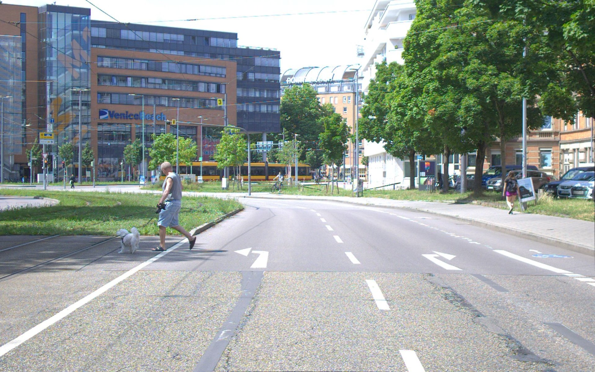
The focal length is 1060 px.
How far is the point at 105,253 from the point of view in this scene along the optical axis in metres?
19.4

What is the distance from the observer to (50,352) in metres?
9.16

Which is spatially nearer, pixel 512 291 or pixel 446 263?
pixel 512 291

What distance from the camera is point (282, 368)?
27.7 feet

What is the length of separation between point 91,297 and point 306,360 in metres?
4.84

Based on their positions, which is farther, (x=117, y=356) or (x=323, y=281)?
(x=323, y=281)

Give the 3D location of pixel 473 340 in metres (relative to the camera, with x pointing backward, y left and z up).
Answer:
(-9.87, -1.66, -1.46)

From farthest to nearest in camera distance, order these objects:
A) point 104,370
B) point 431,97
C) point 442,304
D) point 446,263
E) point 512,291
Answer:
1. point 431,97
2. point 446,263
3. point 512,291
4. point 442,304
5. point 104,370

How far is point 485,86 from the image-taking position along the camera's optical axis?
4956 centimetres

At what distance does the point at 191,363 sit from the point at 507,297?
590cm

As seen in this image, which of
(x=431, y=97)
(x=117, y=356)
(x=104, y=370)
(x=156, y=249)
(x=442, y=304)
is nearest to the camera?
(x=104, y=370)

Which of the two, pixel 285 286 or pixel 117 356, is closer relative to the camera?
pixel 117 356

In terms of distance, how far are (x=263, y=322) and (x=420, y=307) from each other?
7.42ft

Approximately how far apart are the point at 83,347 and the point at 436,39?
43.7 meters

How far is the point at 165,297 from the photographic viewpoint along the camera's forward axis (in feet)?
42.3

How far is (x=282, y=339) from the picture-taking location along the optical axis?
981cm

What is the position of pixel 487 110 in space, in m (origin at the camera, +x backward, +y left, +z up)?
(-46.95, -8.46, 3.15)

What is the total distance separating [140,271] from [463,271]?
5.09 meters

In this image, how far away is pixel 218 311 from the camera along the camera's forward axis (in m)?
11.7

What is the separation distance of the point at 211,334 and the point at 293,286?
416 cm

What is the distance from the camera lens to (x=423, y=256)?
2016cm

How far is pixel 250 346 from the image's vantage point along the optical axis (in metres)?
9.53

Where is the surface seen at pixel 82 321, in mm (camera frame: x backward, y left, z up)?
(-10868, 2181, -1421)
